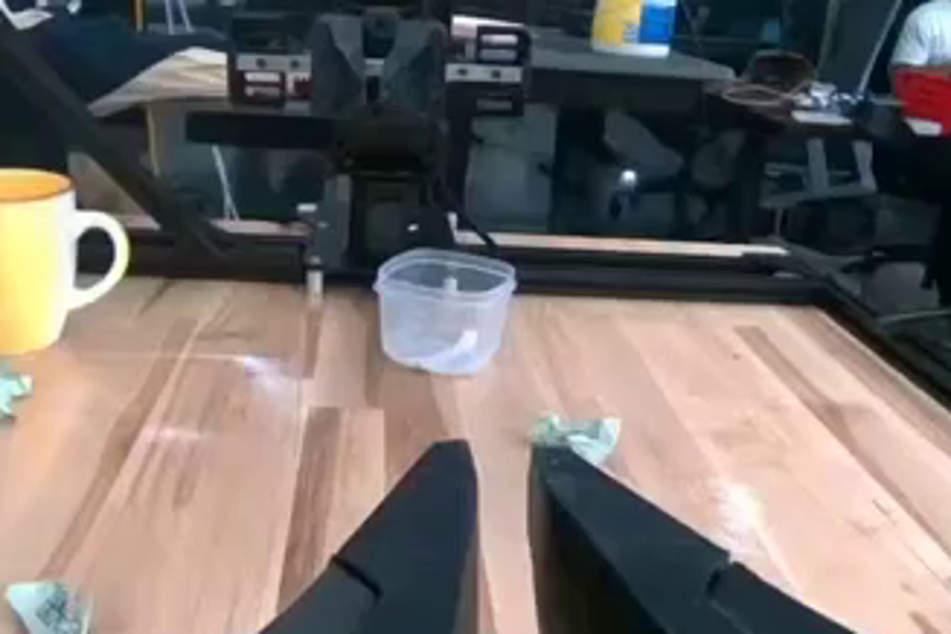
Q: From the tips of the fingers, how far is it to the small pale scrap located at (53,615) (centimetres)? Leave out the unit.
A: 31.1
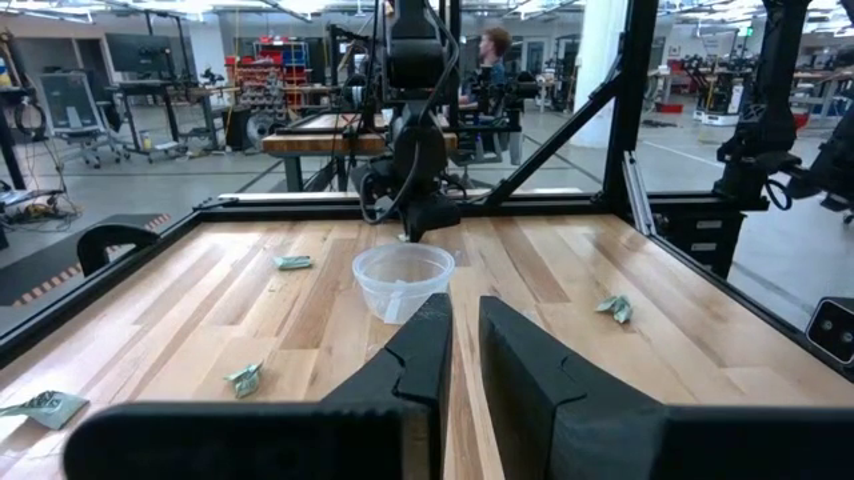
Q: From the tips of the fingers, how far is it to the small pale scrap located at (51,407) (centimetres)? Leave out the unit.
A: 38.3
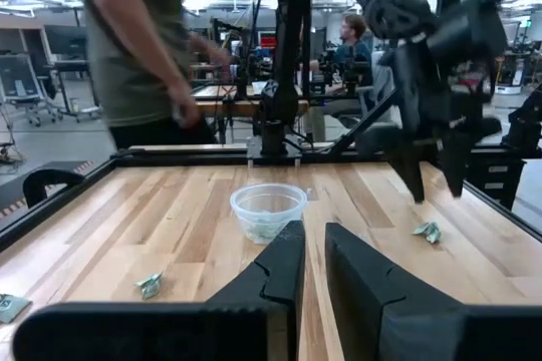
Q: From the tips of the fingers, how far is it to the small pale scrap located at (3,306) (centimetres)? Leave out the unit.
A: 38.3
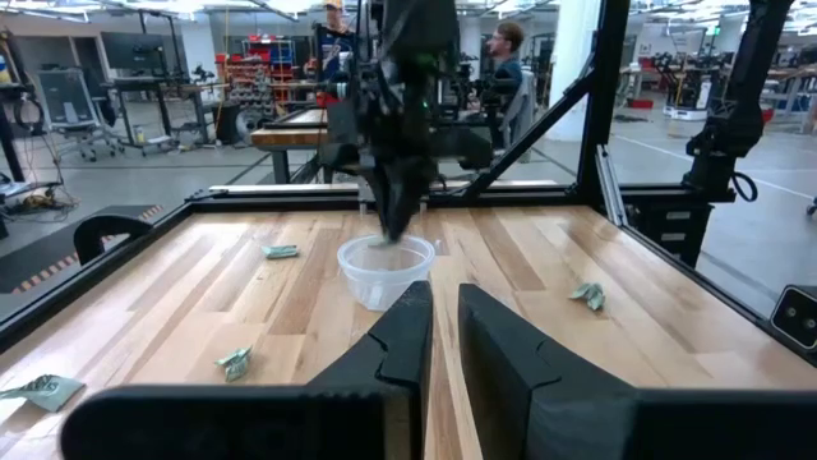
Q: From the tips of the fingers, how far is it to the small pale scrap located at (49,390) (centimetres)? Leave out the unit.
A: 38.3
